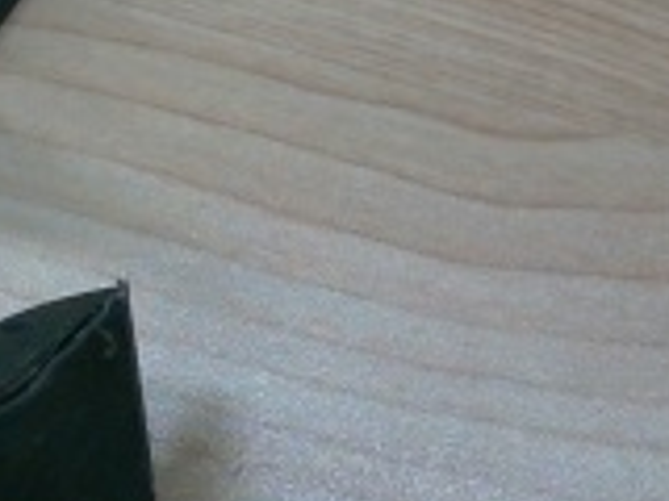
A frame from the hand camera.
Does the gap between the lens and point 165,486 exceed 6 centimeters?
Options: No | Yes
Yes
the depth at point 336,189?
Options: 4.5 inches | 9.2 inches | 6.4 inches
4.5 inches
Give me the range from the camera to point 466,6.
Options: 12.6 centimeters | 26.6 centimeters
12.6 centimeters
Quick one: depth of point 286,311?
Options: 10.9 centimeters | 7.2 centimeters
10.9 centimeters
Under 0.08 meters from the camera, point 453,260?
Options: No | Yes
No
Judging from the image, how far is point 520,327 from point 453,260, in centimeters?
1.2 centimeters
